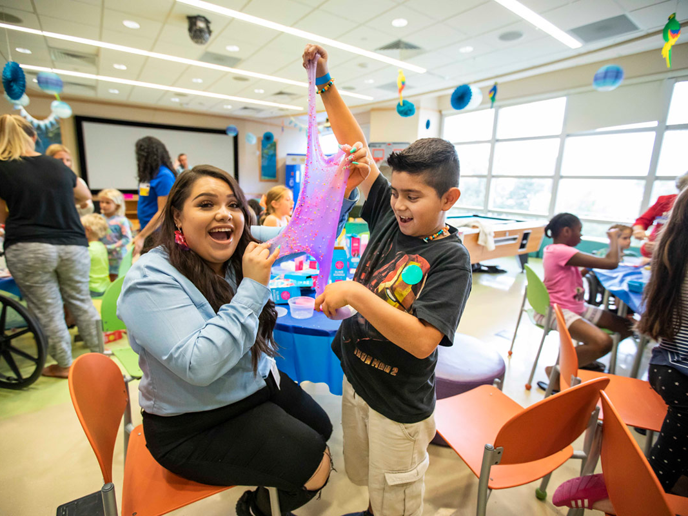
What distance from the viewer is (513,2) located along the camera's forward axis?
11.6 feet

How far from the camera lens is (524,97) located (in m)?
6.76

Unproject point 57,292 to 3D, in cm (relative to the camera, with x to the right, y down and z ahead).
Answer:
(-196, 24, 217)

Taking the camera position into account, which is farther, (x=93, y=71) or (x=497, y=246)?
(x=93, y=71)

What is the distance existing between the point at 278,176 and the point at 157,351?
38.3 feet

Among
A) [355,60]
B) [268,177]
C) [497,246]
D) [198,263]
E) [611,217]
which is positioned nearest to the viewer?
[198,263]

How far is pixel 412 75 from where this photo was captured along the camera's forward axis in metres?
5.93

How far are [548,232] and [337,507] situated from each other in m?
2.34

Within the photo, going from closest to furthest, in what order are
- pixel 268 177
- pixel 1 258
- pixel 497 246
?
pixel 1 258
pixel 497 246
pixel 268 177

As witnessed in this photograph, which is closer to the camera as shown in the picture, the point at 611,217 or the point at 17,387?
the point at 17,387

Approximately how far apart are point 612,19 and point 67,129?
10907 mm

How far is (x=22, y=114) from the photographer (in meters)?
6.86

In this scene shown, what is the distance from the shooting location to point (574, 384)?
135cm

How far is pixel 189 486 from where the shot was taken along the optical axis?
97 cm

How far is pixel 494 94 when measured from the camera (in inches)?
151

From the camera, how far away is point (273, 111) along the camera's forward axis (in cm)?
954

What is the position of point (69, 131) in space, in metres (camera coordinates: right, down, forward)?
(-6.98, -3.22, 8.10)

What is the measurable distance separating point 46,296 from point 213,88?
6279 mm

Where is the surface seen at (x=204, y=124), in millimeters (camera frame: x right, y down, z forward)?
(-4362, -4175, 10099)

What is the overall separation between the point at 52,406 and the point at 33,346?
933 millimetres

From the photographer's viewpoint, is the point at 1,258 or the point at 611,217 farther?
the point at 611,217

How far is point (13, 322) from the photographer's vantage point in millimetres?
2163

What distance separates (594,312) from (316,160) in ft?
7.82
